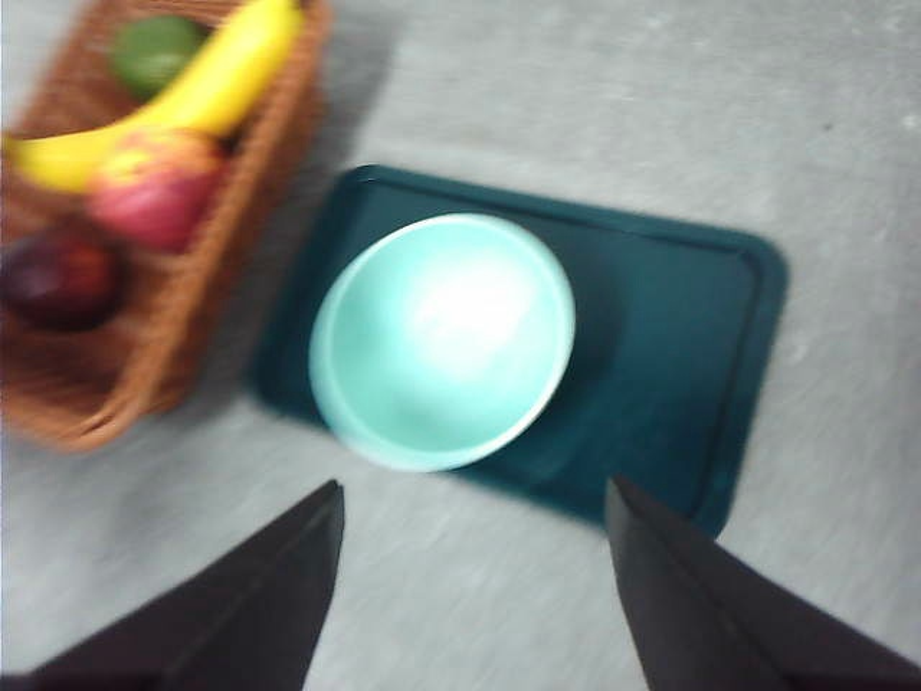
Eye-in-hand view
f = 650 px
Query: pointing at the green fruit located at x=156, y=46: required horizontal and vertical move
Use cm. Reply in plain English.
Result: The offset is 20.3cm to the left and 9.9cm up.
Query: The bowl located at x=441, y=340, left of the hand or right of it? Reply in plain English.
Result: Left, judging by the image.
Query: how much further forward from the gripper tips to the green fruit located at x=156, y=46
Use cm. Reply in plain English.
Result: The green fruit located at x=156, y=46: 35.6cm.
